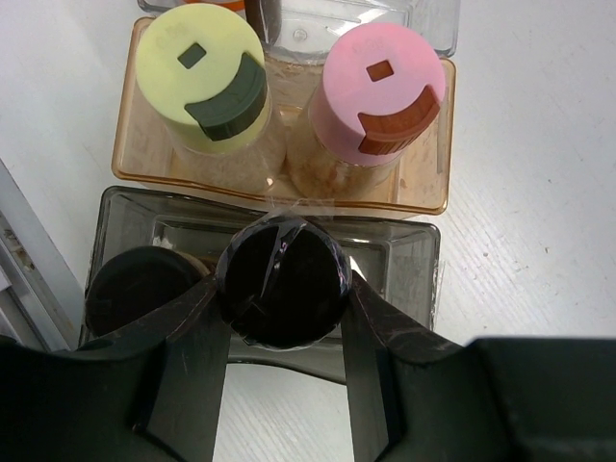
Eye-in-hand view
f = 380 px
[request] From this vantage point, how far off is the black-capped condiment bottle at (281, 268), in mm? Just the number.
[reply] 118
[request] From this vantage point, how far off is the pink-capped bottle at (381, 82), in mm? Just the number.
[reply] 138
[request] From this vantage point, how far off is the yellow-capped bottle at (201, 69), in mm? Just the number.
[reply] 133
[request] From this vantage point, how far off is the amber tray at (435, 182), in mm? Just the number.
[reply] 184
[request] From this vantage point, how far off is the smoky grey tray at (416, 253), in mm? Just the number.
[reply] 199
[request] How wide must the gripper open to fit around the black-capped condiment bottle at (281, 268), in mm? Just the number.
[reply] 43
